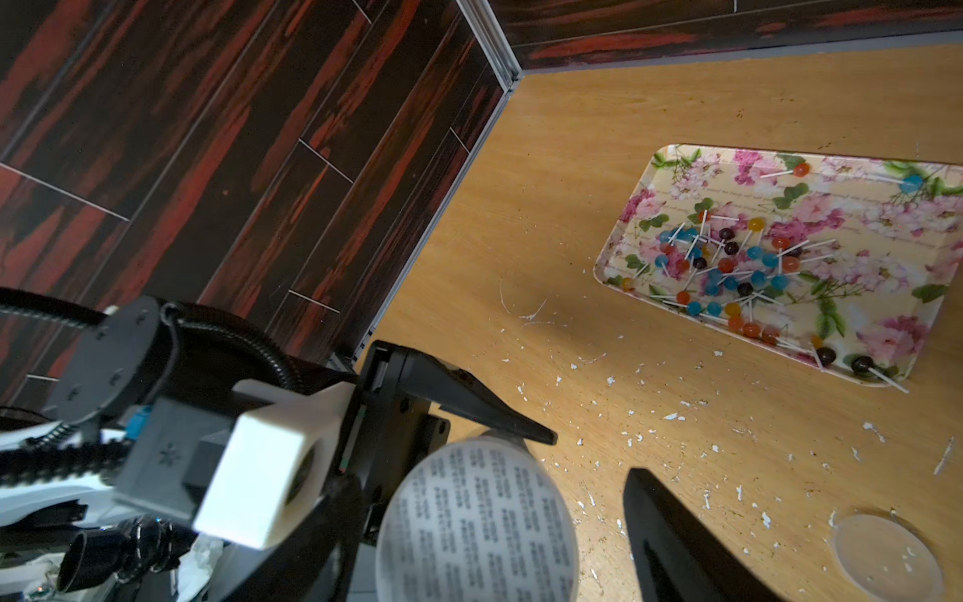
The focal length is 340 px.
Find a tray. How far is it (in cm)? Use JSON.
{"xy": [880, 334], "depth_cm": 30.0}
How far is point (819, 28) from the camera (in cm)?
42.0
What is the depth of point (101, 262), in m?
0.460
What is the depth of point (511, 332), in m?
0.518
